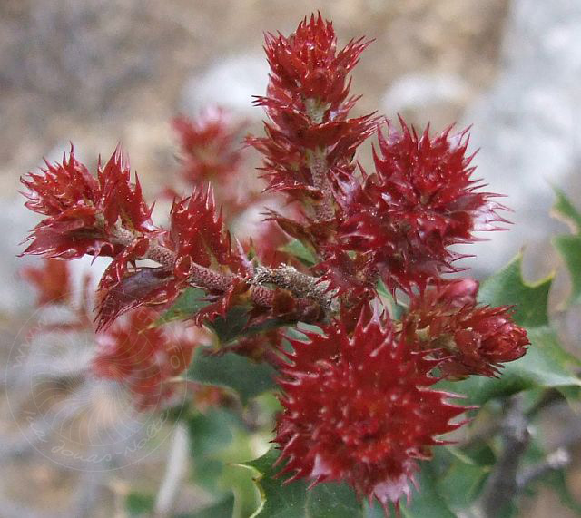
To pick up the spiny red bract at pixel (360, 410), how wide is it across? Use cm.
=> about 2.3 cm
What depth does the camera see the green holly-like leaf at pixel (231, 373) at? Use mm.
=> about 164 mm
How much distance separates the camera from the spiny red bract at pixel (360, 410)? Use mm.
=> about 121 mm
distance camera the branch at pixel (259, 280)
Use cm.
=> about 13.4 cm
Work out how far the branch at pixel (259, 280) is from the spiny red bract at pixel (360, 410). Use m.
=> about 0.024 m
